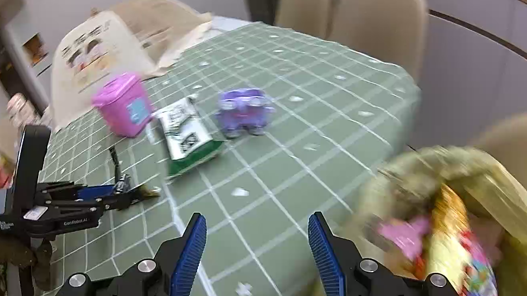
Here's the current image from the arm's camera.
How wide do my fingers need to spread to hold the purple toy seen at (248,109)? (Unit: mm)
76
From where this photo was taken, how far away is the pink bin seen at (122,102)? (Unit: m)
0.350
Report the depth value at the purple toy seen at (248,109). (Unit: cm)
31.5
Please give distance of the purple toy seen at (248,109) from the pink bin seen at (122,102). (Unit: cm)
21.2
